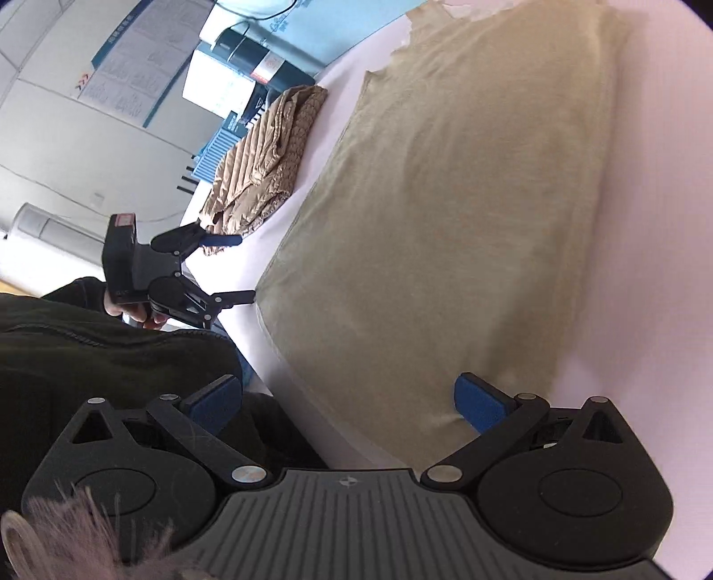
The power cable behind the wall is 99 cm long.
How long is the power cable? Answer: 99 cm
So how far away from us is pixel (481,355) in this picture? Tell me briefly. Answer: I'd say 0.145m.
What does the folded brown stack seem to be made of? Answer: knitted or textured fabric
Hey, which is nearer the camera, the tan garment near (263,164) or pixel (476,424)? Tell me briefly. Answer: Pixel (476,424).
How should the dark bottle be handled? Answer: keep it upright and grip its sides
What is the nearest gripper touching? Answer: the edge of the tan cloth
